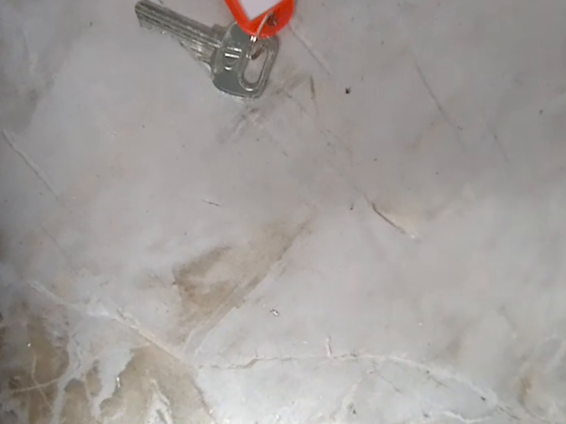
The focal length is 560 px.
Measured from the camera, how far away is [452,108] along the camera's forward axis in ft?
0.674

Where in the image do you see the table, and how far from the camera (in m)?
(564, 271), 0.204 m

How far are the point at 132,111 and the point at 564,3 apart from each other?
16.0cm

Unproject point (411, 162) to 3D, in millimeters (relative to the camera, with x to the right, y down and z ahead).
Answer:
(48, -17, 207)

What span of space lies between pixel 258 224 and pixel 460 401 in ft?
0.328

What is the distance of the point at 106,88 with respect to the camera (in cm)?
21.6

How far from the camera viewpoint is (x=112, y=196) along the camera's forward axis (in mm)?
218

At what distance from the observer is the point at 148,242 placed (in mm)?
217

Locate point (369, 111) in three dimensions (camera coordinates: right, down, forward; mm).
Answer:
(32, -34, 208)

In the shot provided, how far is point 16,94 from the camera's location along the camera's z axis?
0.219 metres

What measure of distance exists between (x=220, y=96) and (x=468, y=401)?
0.143 meters

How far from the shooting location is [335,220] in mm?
211

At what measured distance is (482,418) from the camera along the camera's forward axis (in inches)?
8.25

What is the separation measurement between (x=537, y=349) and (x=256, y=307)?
0.355ft

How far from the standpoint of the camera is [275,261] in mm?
213
